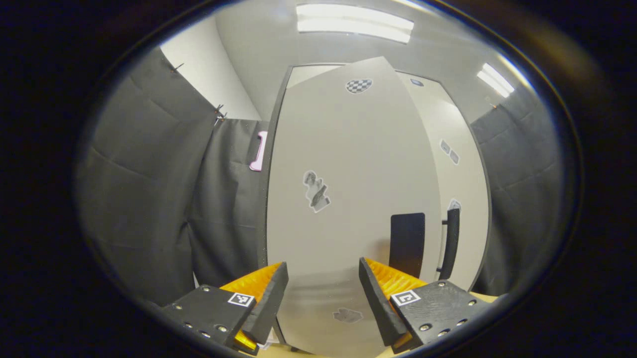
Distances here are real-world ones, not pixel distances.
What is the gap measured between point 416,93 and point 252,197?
2.884ft

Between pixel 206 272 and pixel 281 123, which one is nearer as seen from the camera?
pixel 281 123

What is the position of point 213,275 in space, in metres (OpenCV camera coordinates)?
(-0.575, 0.592, 0.570)

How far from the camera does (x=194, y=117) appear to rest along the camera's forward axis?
0.729m

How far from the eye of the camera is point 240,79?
6.321ft

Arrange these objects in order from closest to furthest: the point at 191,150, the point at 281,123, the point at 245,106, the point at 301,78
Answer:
the point at 281,123 → the point at 301,78 → the point at 191,150 → the point at 245,106

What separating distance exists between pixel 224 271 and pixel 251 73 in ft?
9.271

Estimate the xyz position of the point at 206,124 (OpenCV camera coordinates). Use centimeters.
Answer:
(-78.5, -43.5, 84.9)

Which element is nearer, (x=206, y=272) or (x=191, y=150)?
(x=206, y=272)

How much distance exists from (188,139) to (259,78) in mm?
2051

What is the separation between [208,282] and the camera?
540 mm

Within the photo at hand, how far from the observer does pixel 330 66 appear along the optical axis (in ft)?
1.286

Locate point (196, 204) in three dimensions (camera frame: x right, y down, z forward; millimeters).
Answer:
(-680, 160, 687)

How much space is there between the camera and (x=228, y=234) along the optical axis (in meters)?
0.676

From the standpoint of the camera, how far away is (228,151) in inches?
34.56

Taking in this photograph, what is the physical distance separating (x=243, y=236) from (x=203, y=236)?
0.249 meters

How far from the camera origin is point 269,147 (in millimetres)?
291

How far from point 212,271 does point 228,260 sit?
0.147m

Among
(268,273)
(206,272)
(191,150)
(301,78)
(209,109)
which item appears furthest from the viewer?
(209,109)

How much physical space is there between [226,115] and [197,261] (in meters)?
1.211

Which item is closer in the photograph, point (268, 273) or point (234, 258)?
point (268, 273)

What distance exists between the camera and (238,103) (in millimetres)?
2023

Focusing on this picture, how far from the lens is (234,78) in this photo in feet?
5.740
